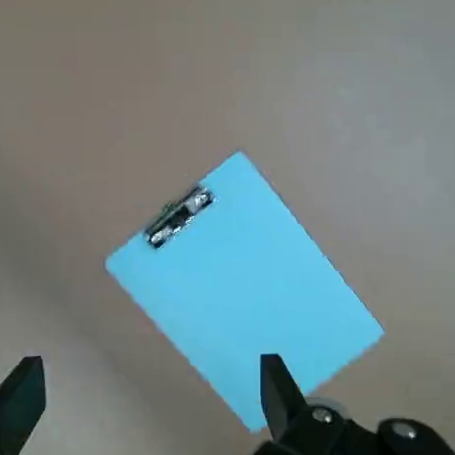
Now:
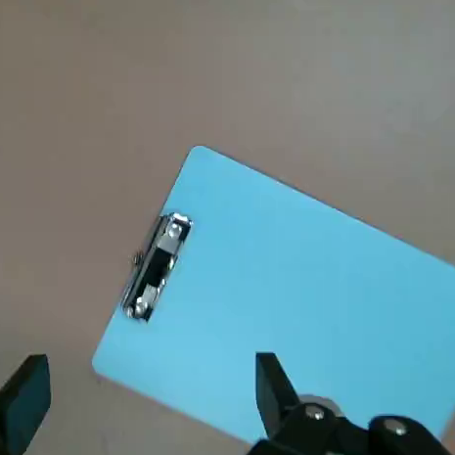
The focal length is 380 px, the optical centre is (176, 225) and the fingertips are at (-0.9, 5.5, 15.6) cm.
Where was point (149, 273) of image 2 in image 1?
[172, 218]
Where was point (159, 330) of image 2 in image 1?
[164, 260]
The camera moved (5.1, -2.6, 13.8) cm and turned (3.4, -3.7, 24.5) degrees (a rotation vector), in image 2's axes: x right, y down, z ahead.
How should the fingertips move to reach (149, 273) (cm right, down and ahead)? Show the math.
In image 1: (172, 218)
Lens distortion: small
With the camera's turn undone = (172, 218) rotated by (-3.4, 3.7, -24.5) degrees = (198, 237)
Shift in x = 198 - 149 = 49 px
Pixels from centre = 198 - 176 = 22 px
Depth = (focal length · move right - pixels from centre · move ahead) / shift = (380 · 5.1 - 22 · 13.8) / 49 = (1938 - 303.6) / 49 = 1634.4 / 49 = 33.4 cm
Right of the camera = (x - centre x) · depth / focal length = (149 - 176) · 33.4 / 380 = -2.4 cm
Down from the camera = (y - centre y) · depth / focal length = (273 - 225) · 33.4 / 380 = 4.2 cm
Offset = (right, down, depth) - fingertips = (-2.4, 4.2, 33.4) - (-0.9, 5.5, 15.6) = (-1.5, -1.3, 17.8) cm
Between the fingers? no
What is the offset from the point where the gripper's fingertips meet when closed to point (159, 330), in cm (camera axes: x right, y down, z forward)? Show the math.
In image 1: (164, 260)
Lens distortion: small
With the camera's turn undone = (164, 260) rotated by (-3.4, 3.7, -24.5) degrees = (208, 279)
Shift in y = 279 - 330 = -51 px
Pixels from centre = 279 - 225 = 54 px
Depth = (focal length · move down - pixels from centre · move ahead) / shift = (380 · (-2.6) - 54 · 13.8) / (-51) = (-988 - 745.2) / (-51) = -1733.2 / (-51) = 34.0 cm
Right of the camera = (x - centre x) · depth / focal length = (159 - 176) · 34.0 / 380 = -1.5 cm
Down from the camera = (y - centre y) · depth / focal length = (330 - 225) · 34.0 / 380 = 9.4 cm
Offset = (right, down, depth) - fingertips = (-1.5, 9.4, 34.0) - (-0.9, 5.5, 15.6) = (-0.6, 3.9, 18.4) cm
Between the fingers? no
